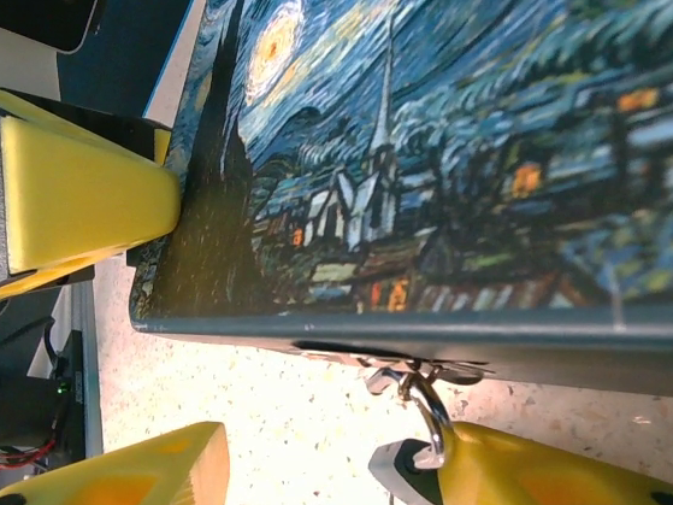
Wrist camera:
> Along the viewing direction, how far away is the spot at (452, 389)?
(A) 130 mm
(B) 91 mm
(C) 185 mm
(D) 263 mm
A
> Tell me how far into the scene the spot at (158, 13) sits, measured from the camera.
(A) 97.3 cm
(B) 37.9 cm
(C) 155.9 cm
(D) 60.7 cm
D
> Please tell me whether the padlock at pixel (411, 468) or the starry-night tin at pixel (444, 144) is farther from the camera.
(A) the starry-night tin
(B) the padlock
B
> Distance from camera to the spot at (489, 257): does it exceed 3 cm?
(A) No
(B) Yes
B
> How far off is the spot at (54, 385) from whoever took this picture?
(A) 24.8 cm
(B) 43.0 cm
B
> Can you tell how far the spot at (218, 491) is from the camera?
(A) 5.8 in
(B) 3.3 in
B
